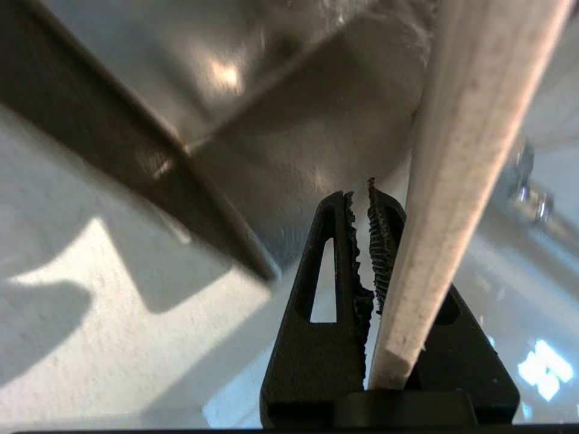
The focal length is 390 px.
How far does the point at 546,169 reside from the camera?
435 mm

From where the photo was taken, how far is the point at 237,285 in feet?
1.019

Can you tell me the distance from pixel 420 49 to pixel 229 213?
0.940 ft

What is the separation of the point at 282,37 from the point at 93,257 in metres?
0.342

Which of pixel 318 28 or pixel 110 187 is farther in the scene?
pixel 318 28

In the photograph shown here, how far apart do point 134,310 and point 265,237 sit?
0.176 meters

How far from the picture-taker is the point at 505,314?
0.401m

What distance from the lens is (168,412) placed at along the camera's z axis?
15.28 inches

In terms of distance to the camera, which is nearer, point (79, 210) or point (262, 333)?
point (79, 210)

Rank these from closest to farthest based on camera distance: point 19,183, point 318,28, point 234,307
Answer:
1. point 19,183
2. point 234,307
3. point 318,28

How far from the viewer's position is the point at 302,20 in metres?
0.442

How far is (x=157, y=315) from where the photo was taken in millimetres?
268

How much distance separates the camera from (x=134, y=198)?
0.203m

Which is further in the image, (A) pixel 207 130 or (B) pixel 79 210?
(A) pixel 207 130

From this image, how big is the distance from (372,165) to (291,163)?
9.0 cm

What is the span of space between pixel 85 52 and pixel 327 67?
9.80 inches

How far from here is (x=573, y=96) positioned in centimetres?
46.1

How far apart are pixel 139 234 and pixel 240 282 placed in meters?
0.117

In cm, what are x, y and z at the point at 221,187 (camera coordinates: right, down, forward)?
(-7.5, -3.3, 44.0)

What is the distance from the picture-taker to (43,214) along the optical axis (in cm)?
16.8

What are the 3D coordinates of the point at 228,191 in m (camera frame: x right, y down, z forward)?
(-0.066, -0.028, 0.435)

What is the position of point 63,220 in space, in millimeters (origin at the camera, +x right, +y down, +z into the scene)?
(-97, 2, 176)

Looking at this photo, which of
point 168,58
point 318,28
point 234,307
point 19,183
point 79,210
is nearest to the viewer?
point 19,183
